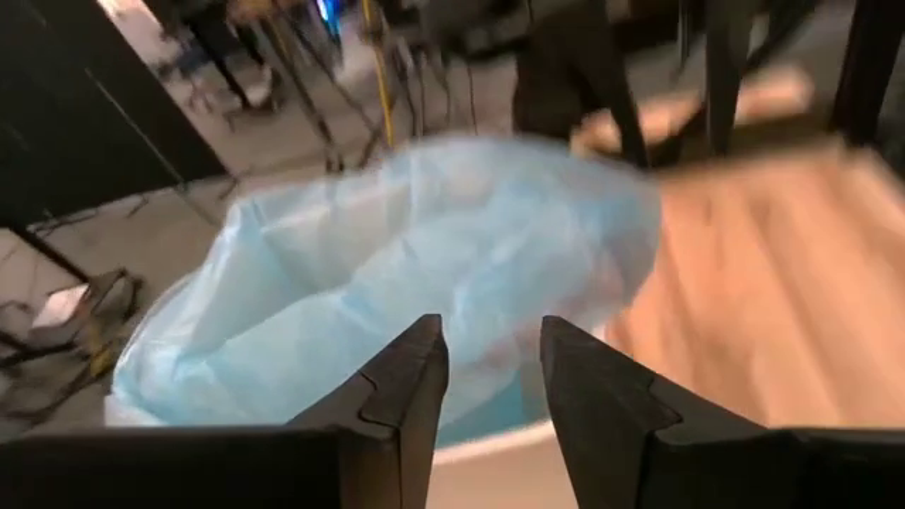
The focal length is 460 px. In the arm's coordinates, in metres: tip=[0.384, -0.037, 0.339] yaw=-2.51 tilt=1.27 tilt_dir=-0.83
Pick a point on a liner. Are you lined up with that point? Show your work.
Liner: pixel (410, 269)
Spot straight below the gripper: below the image
Offset right in the image ≈ -0.036 m
Offset up in the image ≈ 0.061 m
Image right, in the arm's axes = (cos(yaw), sin(yaw)) = (cos(-2.51), sin(-2.51)) = (-0.807, -0.590)
Image up, in the arm's axes = (-sin(yaw), cos(yaw)) = (0.590, -0.807)
Move = offset right × image right + offset up × image up = -0.036 × (-0.807, -0.590) + 0.061 × (0.590, -0.807) = (0.065, -0.028) m
Target = tip + move = (0.384, -0.037) + (0.065, -0.028) = (0.449, -0.065) m
Length of the move = √(0.065² + (-0.028)²) = 0.071 m
Lined up (within 0.02 m)? 0.071 ≥ 0.02, so no
